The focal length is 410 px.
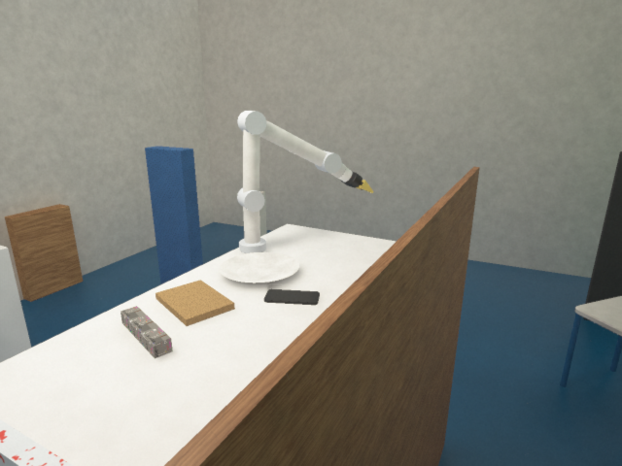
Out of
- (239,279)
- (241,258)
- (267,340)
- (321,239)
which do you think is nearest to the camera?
(267,340)

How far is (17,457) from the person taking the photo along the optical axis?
0.332 metres

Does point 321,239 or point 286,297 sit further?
point 321,239

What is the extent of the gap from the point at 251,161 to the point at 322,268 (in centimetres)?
44.3

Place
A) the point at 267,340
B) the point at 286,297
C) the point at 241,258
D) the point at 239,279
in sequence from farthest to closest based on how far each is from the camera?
the point at 241,258 > the point at 239,279 > the point at 286,297 > the point at 267,340

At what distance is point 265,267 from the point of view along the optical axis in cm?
138.7

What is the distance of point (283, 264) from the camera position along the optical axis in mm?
1402

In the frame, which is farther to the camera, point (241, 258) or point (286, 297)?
point (241, 258)

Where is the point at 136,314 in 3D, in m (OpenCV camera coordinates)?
(-0.430, 0.200, 1.020)

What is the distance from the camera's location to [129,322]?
3.254 feet

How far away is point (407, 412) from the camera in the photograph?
0.900m

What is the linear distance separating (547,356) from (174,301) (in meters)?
2.282

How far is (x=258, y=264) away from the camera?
1.412m

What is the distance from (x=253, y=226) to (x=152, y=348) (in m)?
0.676

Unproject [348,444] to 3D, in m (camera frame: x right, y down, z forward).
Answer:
(0.049, 0.278, 0.545)

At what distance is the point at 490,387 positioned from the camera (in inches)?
85.99

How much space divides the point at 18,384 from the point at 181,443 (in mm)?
393

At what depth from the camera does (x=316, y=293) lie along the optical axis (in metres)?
1.191

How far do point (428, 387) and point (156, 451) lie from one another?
2.393ft

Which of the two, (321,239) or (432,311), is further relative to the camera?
(321,239)

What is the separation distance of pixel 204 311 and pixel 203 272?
0.309m

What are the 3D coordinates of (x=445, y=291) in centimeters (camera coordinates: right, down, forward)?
(37.3, 16.3, 114.9)

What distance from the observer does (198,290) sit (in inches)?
46.46
